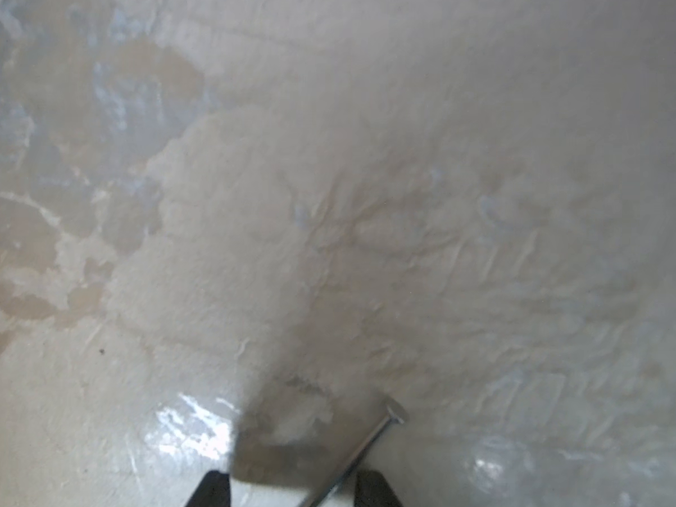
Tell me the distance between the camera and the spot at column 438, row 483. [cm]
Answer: 9.6
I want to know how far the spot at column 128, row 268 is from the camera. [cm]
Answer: 9.2
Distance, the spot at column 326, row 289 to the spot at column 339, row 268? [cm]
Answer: 0.6
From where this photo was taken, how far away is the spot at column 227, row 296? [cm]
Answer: 9.2
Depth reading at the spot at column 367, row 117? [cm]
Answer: 8.7
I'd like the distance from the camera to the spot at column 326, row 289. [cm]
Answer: 9.1
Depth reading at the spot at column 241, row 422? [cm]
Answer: 9.6
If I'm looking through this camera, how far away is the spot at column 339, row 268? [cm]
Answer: 9.1
